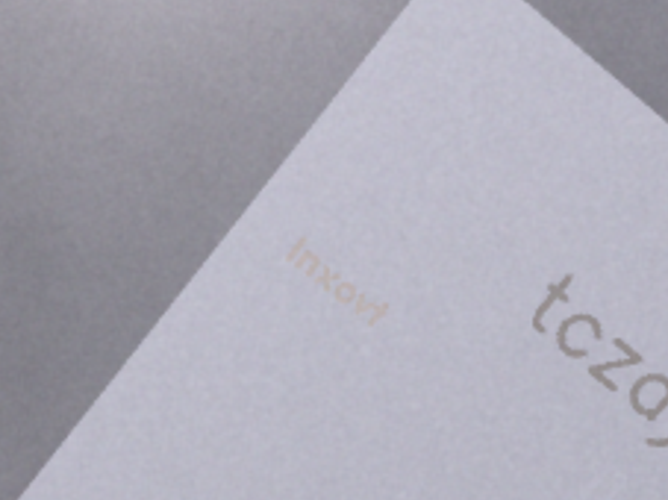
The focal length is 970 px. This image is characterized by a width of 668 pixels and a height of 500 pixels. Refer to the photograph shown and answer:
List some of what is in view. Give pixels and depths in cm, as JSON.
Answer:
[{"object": "book", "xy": [434, 369], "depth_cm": 22.1}]

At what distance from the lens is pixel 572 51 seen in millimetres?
204

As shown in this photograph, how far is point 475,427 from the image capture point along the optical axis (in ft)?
0.727

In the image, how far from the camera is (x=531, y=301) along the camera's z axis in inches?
8.44

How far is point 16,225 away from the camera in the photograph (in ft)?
0.814

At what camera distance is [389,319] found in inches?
8.69

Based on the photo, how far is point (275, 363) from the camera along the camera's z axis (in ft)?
0.744
